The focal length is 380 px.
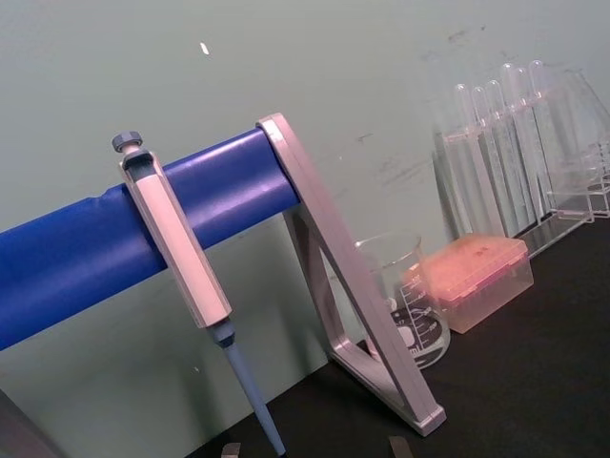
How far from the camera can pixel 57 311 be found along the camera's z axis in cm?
24.2

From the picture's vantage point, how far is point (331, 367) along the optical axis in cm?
47.3

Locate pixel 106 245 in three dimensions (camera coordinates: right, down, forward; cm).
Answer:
(-13.6, 1.5, 25.3)

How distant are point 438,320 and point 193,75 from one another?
1.234ft

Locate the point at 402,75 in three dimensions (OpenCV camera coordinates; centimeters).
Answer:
(13.3, -20.4, 51.9)

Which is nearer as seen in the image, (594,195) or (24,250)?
(24,250)

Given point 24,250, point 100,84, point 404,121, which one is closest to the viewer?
point 24,250

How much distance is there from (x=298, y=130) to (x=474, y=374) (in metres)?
0.330

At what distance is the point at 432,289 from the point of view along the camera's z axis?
393 mm

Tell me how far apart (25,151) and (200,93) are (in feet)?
0.596

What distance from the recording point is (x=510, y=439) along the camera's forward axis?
0.956 ft

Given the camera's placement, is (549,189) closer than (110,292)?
No

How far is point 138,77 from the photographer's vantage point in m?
0.395

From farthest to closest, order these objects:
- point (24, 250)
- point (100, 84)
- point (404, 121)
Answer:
point (404, 121) > point (100, 84) > point (24, 250)

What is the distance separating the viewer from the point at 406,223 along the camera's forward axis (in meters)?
0.538

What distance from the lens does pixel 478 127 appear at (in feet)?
1.768

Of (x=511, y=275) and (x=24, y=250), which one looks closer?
(x=24, y=250)

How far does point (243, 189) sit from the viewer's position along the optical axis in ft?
0.934

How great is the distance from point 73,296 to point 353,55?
42.0cm

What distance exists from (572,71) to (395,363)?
0.650 meters

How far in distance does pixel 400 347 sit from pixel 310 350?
0.199m

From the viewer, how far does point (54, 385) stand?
15.06 inches

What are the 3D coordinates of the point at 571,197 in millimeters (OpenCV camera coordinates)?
(403, -39, 566)
